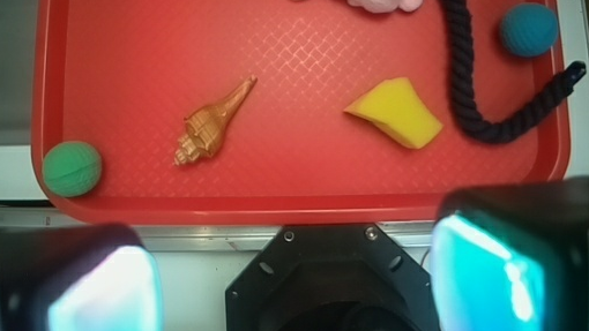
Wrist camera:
Cutting a strip off one side of this photo to lose the shell but keep the blue ball, which side should I cut, right or left?
left
Suppose a robot must pull the blue ball, not push it, so it ends up further off-centre in the image. Which side of the blue ball should the gripper hold, left or right?
right
If your eyes travel down the frame, which of the shell or the blue ball is the final one they meet?
the shell
